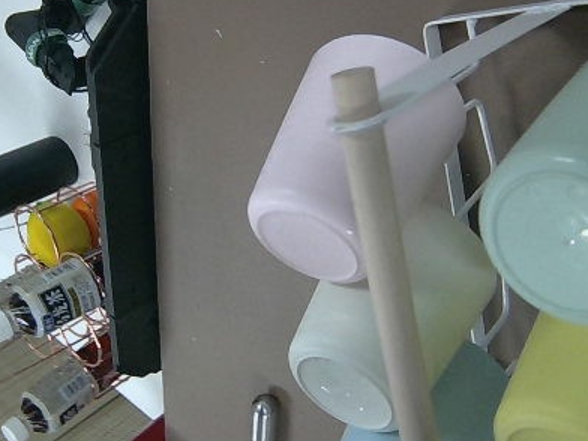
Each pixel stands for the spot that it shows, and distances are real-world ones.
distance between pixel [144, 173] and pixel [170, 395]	26.9 cm
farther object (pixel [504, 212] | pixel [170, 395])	Pixel [170, 395]
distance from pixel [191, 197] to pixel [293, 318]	13.2 cm
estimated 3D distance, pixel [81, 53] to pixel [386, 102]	60.2 cm
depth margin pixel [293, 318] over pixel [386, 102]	34.1 cm
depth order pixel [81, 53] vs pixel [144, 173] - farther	Pixel [81, 53]
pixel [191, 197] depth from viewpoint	58.4 cm
